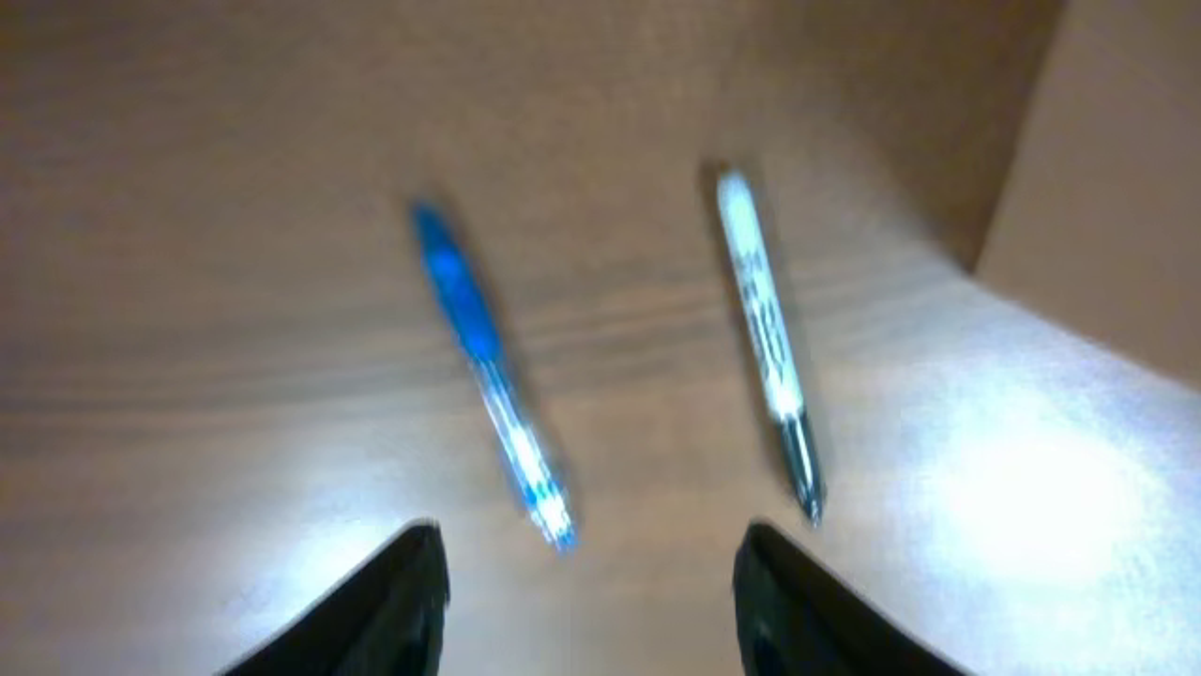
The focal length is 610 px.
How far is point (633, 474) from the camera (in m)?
0.227
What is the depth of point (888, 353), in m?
0.208
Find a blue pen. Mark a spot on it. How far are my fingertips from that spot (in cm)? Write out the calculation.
Where the fingertips would meet: pixel (596, 555), depth ≈ 9.5 cm
Blue pen: pixel (460, 299), depth ≈ 20.2 cm
Ahead = object depth - fingertip depth = 20.2 - 9.5 = 10.7 cm
Right of the fingertips ≈ -4.6 cm
Down from the fingertips ≈ -4.7 cm
Distance = √(ahead² + right² + down²) = √(10.7² + (-4.6)² + (-4.7)²) = 12.6 cm
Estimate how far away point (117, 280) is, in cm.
20.5
